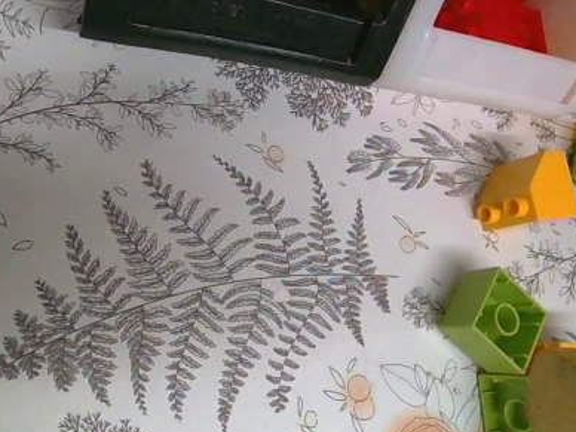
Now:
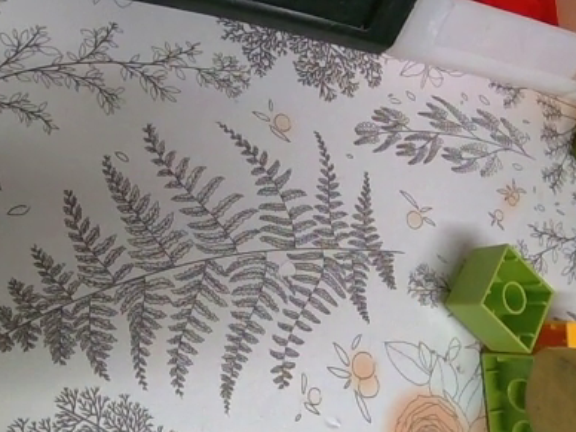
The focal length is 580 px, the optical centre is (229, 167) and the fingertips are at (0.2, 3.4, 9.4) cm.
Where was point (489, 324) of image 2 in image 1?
[482, 346]
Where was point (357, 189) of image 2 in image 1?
[350, 216]
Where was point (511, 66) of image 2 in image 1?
[499, 92]
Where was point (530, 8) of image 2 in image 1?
[517, 35]
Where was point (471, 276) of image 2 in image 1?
[464, 298]
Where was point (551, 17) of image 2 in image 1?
[538, 42]
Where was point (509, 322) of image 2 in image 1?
[503, 344]
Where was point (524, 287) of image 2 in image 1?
[517, 308]
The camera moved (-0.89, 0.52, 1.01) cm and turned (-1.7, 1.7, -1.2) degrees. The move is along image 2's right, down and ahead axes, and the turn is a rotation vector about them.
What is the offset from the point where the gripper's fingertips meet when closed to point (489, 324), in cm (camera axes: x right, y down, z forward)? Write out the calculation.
In image 1: (482, 346)
Lens distortion: small
With the camera's turn undone = (482, 346) rotated by (1.7, -1.7, 1.2) degrees = (456, 330)
Shift in x = 456 - 489 = -33 px
Pixels from centre = 456 - 229 = 227 px
Depth = (focal length * move right - pixels from centre * move ahead) / shift = (580 * (-0.89) - 227 * 1.01) / (-33) = (-516.2 - 229.27) / (-33) = -745.47 / (-33) = 22.6 cm
Right of the camera = (x - centre x) * depth / focal length = (489 - 229) * 22.6 / 580 = 10.1 cm
Down from the camera = (y - centre y) * depth / focal length = (324 - 167) * 22.6 / 580 = 6.1 cm
Offset = (right, down, depth) - fingertips = (10.1, 6.1, 22.6) - (0.2, 3.4, 9.4) = (9.9, 2.7, 13.2) cm
Between the fingers? no
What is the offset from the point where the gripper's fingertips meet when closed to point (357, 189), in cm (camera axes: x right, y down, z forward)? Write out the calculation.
In image 1: (350, 216)
Lens distortion: small
With the camera's turn undone = (350, 216) rotated by (1.7, -1.7, 1.2) degrees = (331, 201)
Shift in x = 331 - 357 = -26 px
Pixels from centre = 331 - 229 = 102 px
Depth = (focal length * move right - pixels from centre * move ahead) / shift = (580 * (-0.89) - 102 * 1.01) / (-26) = (-516.2 - 103.02) / (-26) = -619.22 / (-26) = 23.8 cm
Right of the camera = (x - centre x) * depth / focal length = (357 - 229) * 23.8 / 580 = 5.3 cm
Down from the camera = (y - centre y) * depth / focal length = (189 - 167) * 23.8 / 580 = 0.9 cm
Offset = (right, down, depth) - fingertips = (5.3, 0.9, 23.8) - (0.2, 3.4, 9.4) = (5.1, -2.5, 14.4) cm
Between the fingers? no
